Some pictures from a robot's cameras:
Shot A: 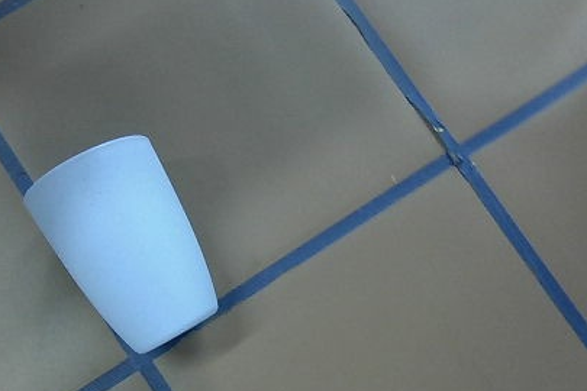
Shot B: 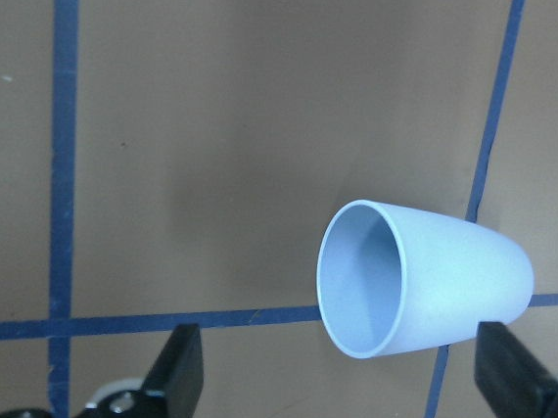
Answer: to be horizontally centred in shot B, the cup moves left.
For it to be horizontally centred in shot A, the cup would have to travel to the right.
